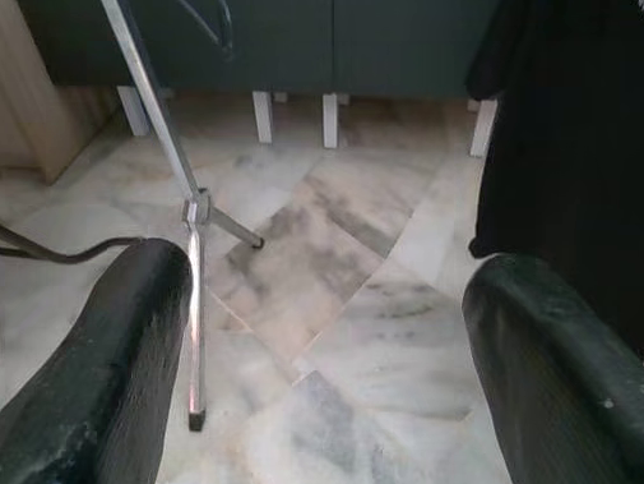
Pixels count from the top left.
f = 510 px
- Nearer to camera: point 385,18, or point 281,368?
- Going with point 281,368.
- Nearer to camera: point 342,319, or point 406,441?
- Going with point 406,441.
- Nearer to camera: point 364,280, or point 269,212?
- Going with point 364,280.
- Give an estimate of the distance between point 281,368 and point 269,212. In centimeters, please.
- ~43.8 cm
- Has point 283,208 got more than 70 cm of space between it and the camera?
- Yes.
